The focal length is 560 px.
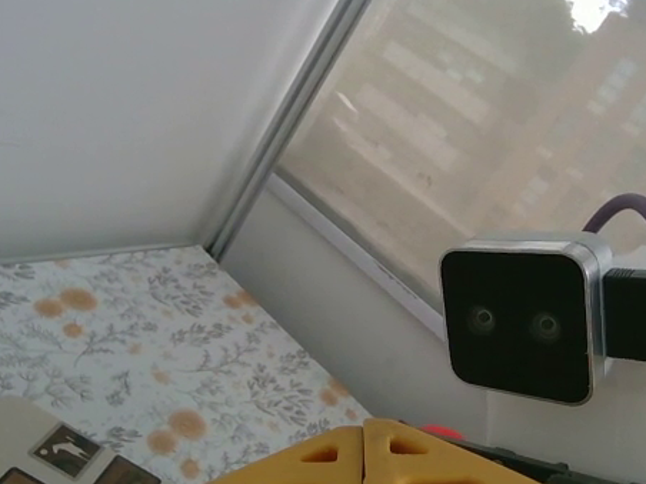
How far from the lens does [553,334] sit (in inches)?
5.52

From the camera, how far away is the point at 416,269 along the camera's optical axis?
0.878m

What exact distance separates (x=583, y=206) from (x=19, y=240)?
2.422 ft

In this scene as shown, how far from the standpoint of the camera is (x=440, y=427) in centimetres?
81.3

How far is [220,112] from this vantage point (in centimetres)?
83.0

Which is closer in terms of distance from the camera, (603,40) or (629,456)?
(629,456)

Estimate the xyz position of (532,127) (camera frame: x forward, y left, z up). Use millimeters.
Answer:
(789, -300, 164)

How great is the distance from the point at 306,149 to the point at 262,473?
2.990 ft

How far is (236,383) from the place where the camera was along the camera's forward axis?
2.264ft

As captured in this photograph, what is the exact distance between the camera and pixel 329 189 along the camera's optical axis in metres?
0.950

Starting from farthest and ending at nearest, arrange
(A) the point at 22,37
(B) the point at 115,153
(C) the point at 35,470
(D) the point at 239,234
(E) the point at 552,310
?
1. (D) the point at 239,234
2. (B) the point at 115,153
3. (A) the point at 22,37
4. (C) the point at 35,470
5. (E) the point at 552,310

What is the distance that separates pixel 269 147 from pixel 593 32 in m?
0.496

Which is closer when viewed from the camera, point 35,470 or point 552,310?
point 552,310

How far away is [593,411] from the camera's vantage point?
0.488 ft

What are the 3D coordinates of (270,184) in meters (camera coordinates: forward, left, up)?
(0.992, 0.090, 0.100)

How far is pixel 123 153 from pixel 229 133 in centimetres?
18.3

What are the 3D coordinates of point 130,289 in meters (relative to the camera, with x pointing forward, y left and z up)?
(0.737, 0.246, -0.061)

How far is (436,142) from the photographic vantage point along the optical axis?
853 millimetres

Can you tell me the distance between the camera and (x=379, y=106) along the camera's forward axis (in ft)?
2.927

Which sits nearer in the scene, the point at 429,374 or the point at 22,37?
the point at 22,37

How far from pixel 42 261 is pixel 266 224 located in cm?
39.0

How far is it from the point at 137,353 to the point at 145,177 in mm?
267

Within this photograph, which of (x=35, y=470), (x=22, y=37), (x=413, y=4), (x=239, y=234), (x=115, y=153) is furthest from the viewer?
(x=239, y=234)
